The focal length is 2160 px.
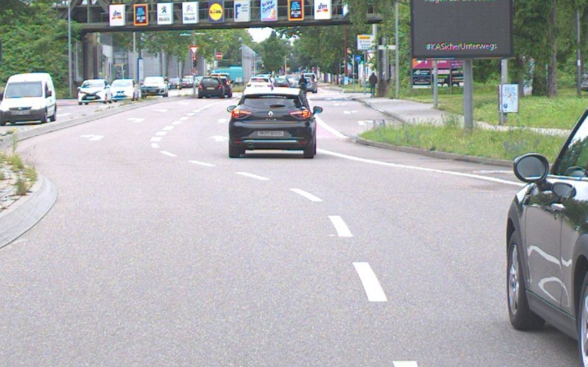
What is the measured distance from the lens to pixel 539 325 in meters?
13.1

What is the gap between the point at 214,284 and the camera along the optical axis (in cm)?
1552

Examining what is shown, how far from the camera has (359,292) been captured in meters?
15.0

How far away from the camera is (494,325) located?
42.9 feet

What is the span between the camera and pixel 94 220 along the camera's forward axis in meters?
22.2

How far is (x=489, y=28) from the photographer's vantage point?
51.0 metres

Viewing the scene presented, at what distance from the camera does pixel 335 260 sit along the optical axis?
17493 mm

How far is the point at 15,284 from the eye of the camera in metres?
15.4
